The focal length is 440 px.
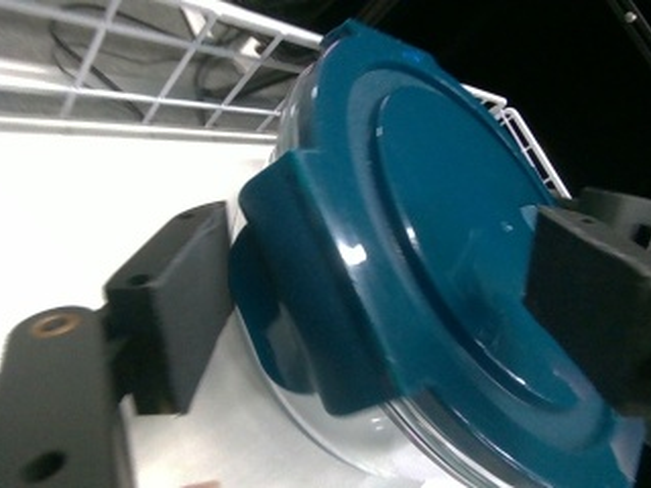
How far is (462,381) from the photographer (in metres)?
0.102

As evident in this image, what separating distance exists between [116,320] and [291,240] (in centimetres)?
3.6

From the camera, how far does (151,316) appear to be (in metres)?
0.077

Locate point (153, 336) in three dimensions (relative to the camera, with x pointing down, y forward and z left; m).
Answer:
(0.016, 0.079, 0.030)

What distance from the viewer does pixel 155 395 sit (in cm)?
8.3

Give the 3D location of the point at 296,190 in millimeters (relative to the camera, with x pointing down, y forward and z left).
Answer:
(-12, 95, 6)

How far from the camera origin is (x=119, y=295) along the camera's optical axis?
2.93 inches

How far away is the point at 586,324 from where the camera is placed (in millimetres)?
88

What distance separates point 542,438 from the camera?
10.9cm

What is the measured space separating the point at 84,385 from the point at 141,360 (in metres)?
0.020

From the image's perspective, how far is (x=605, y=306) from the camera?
0.083 m

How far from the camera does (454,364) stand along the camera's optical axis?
0.104 m

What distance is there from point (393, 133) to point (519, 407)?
0.098m

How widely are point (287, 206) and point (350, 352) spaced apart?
0.110ft

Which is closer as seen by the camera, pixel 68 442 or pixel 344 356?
pixel 68 442
